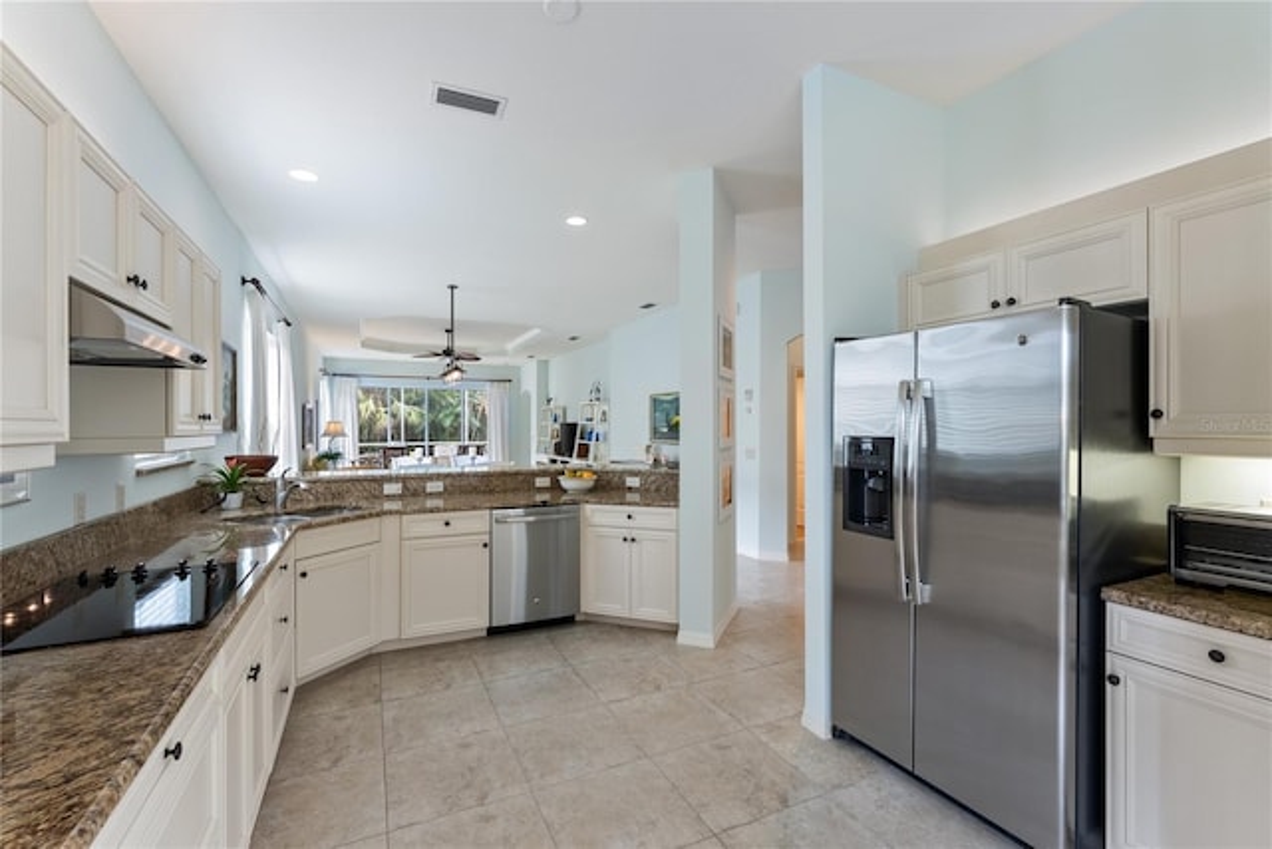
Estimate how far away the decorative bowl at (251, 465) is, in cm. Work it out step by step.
Endpoints: (224, 460), (278, 460)
Actual span ≈ 34.1 cm
Span in the image = 278 − 224 = 54 px
Focal length ≈ 570 px
Depth = focal length × actual span ÷ span in the image = 570 × 34.1 ÷ 54 = 359.9 cm
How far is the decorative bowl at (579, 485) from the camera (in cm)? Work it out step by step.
Endpoints: (557, 480), (596, 482)
Actual span ≈ 29.4 cm
Span in the image = √((596 − 557)² + (482 − 480)²) = 39 px
Depth = focal length × actual span ÷ span in the image = 570 × 29.4 ÷ 39 = 429.7 cm
